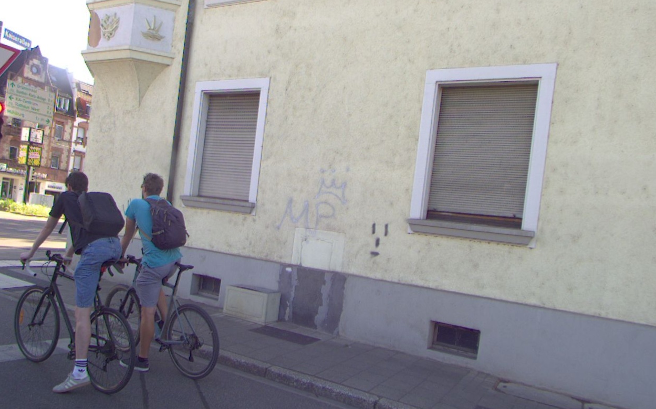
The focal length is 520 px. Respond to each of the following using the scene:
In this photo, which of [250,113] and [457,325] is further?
[250,113]

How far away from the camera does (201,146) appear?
8.83m

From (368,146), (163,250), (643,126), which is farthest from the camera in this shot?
(368,146)

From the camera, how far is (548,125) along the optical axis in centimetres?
635

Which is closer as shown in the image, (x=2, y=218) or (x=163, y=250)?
(x=163, y=250)

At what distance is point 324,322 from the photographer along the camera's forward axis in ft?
23.9

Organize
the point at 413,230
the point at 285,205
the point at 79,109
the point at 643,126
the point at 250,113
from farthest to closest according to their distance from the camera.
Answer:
1. the point at 79,109
2. the point at 250,113
3. the point at 285,205
4. the point at 413,230
5. the point at 643,126

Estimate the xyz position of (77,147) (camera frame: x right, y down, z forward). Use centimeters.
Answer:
(-3240, -711, 6516)

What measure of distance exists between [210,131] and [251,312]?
3218mm

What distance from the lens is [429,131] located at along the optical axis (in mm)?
6952

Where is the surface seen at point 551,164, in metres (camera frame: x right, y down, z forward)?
(2.58, -0.44, 6.29)

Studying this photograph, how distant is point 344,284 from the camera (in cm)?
721

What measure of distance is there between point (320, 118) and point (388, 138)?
1110 mm

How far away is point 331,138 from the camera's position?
24.9ft

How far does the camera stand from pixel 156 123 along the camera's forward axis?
9.22m

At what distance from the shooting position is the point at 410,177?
276 inches

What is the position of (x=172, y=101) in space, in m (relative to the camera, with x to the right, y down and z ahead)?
(-2.78, -1.75, 9.10)

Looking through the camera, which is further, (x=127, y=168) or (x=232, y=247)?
(x=127, y=168)

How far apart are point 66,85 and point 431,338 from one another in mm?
71296

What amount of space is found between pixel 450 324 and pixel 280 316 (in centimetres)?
246

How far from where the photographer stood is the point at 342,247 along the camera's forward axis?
7.36m

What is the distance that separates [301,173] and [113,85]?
4.48 m

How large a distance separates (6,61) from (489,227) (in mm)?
9438
